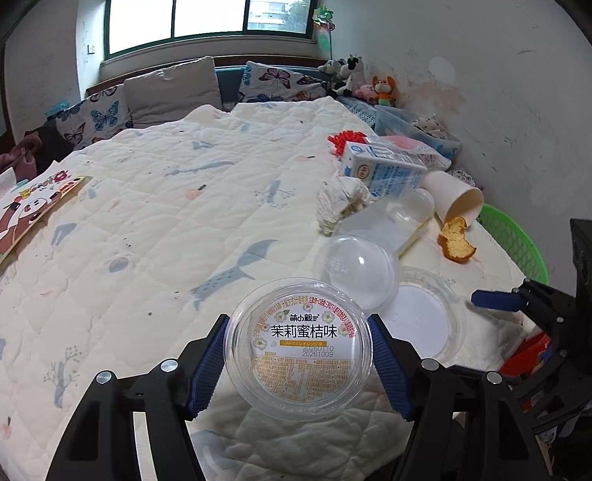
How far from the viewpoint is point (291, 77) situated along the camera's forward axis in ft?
4.484

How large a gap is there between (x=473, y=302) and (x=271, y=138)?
1.339 feet

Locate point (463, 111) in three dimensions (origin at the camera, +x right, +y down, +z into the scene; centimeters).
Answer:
(84.6, -68.1, 87.7)

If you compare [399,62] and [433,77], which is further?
[399,62]

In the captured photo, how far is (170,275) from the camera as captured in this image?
0.642ft

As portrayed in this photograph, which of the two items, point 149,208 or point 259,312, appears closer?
point 259,312

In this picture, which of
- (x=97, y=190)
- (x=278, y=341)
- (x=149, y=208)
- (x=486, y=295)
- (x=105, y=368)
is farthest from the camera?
(x=97, y=190)

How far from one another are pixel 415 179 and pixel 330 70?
5.567 feet

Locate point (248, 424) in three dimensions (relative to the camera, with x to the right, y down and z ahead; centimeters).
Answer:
(-3.1, 11.8, 12.0)

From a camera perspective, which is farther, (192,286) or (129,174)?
(129,174)

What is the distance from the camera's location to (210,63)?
3.789 feet

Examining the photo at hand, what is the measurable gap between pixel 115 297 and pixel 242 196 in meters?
0.184

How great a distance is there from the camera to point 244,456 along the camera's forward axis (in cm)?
10.3

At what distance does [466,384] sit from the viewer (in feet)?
0.199

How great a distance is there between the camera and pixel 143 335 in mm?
153

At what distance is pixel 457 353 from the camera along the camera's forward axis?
0.537 ft

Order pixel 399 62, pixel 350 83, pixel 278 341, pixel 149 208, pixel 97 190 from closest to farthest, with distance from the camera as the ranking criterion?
pixel 278 341 < pixel 149 208 < pixel 97 190 < pixel 399 62 < pixel 350 83

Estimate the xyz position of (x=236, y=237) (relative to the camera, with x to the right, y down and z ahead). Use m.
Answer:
(-0.060, -0.003, 0.237)

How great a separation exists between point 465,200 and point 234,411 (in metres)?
0.345

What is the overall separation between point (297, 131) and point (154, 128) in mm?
338

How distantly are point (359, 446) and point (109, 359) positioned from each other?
0.653ft

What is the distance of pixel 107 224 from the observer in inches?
9.20

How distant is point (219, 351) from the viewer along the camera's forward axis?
94 millimetres
